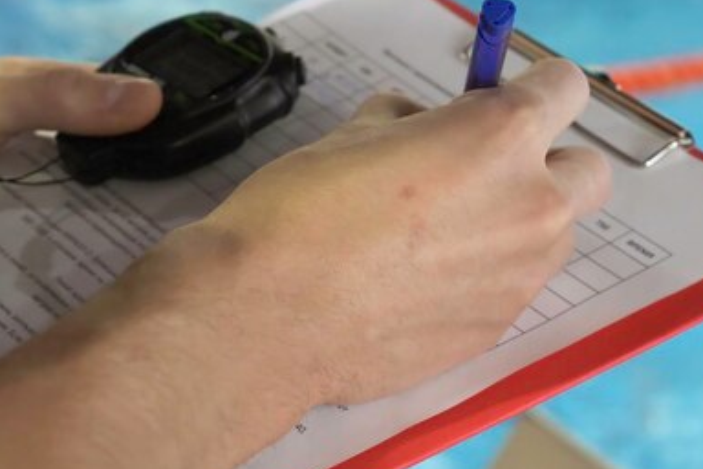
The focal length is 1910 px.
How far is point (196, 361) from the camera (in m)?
0.629
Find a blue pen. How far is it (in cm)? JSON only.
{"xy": [491, 43], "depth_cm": 71.3}
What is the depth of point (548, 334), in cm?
70.8
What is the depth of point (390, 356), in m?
0.674
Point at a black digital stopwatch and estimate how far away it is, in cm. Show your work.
Location: (194, 98)
Edges: (70, 173), (277, 44)
Apparent size = √((277 - 70)² + (173 - 44)²) = 244 px
Real size ≈ 10.1 cm
Distance = focal length · real size / apparent size = 1910 · 10.1 / 244 = 79.1 cm
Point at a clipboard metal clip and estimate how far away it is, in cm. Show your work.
Location: (616, 114)
Edges: (469, 44), (669, 152)
Apparent size = √((669 - 469)² + (152 - 44)²) = 227 px
Real size ≈ 9.7 cm
Distance = focal length · real size / apparent size = 1910 · 9.7 / 227 = 81.6 cm
